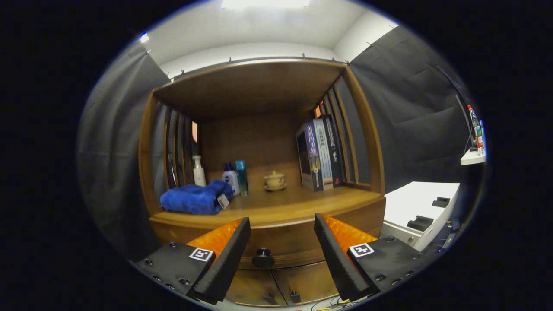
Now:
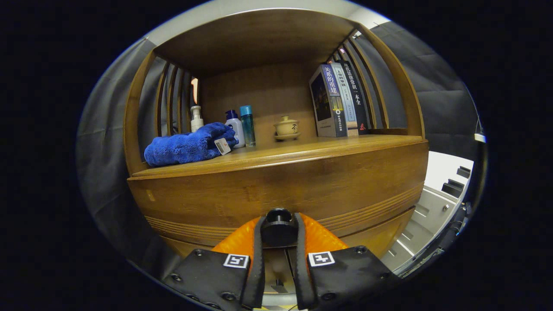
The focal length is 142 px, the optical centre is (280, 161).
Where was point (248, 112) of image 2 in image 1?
[242, 166]
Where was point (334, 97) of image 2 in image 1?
[313, 157]
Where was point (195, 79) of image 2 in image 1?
[195, 124]
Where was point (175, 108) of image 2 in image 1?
[180, 157]
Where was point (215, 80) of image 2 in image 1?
[213, 127]
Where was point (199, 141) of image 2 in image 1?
[208, 203]
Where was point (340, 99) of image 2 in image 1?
[318, 159]
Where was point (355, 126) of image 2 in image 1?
[330, 181]
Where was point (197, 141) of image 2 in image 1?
[206, 203]
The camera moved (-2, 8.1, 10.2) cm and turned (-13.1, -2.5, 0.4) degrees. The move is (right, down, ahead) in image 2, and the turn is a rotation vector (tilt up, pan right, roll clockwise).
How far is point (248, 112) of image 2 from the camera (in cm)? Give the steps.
Match in image 1: (242, 166)
Lens distortion: too large to triangulate
Estimated depth ≈ 42.7 cm
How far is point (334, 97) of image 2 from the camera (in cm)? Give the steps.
Match in image 1: (313, 157)
Lens distortion: too large to triangulate
Estimated depth ≈ 32.8 cm
